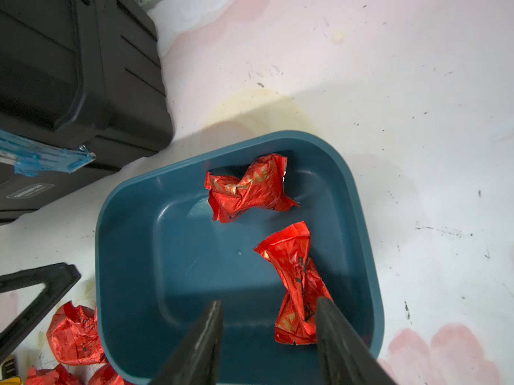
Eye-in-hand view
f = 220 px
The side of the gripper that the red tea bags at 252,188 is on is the left.
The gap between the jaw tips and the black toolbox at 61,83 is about 8.1 in.
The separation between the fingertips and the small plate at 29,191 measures 14.2 in.
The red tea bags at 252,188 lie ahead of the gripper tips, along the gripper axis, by 3.7 in.
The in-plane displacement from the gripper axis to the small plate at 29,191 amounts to 12.1 in left and 1.5 in down.
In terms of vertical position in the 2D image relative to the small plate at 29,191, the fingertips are further down.
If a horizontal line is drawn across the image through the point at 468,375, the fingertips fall above it.
